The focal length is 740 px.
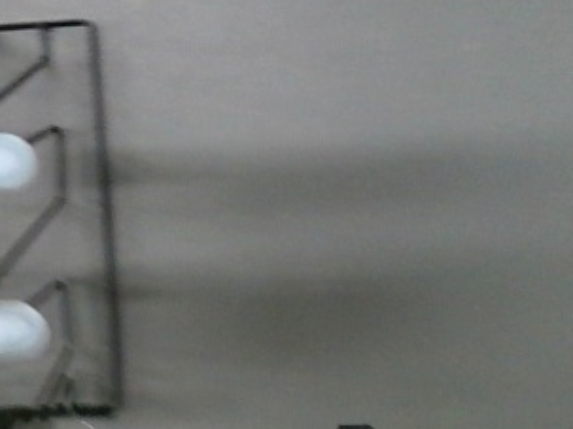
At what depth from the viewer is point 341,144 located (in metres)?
0.401

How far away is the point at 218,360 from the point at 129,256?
79mm

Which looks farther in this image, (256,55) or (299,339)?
(299,339)

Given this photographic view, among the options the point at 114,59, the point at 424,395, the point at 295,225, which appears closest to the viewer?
the point at 114,59

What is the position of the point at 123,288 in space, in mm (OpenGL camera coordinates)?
(-92, -42, -408)

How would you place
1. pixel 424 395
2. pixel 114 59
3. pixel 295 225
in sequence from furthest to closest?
pixel 424 395 → pixel 295 225 → pixel 114 59

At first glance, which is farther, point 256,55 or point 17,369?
point 17,369

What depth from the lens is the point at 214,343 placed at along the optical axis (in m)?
0.419

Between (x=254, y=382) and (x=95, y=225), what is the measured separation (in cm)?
12.9

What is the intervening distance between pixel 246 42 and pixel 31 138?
12.8 cm

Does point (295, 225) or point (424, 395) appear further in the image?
point (424, 395)

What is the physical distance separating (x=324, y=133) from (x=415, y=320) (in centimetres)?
11.7

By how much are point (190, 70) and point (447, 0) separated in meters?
0.137

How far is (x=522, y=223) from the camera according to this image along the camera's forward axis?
1.374 feet

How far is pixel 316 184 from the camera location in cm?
40.5

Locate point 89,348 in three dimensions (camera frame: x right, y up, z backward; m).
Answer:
(-0.114, -0.078, -0.414)

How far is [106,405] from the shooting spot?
422mm

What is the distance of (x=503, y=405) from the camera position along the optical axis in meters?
0.441

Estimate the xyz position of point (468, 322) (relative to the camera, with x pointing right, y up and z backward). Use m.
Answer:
(0.099, -0.060, -0.429)

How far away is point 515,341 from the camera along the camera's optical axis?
0.433 meters

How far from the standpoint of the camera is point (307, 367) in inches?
16.81

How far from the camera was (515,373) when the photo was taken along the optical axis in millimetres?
437

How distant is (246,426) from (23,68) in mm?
240
